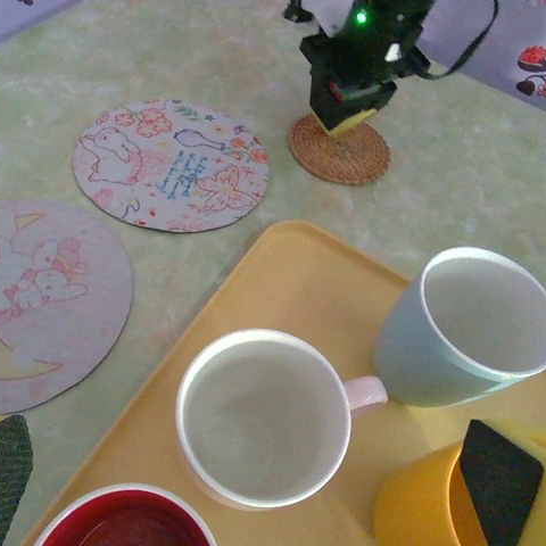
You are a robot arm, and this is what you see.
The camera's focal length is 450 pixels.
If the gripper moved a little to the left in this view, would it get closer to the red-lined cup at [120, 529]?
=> Yes.
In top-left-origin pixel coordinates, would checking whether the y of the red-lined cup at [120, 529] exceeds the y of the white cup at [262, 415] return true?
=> Yes.
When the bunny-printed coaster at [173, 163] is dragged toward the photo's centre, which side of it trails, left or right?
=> Left.
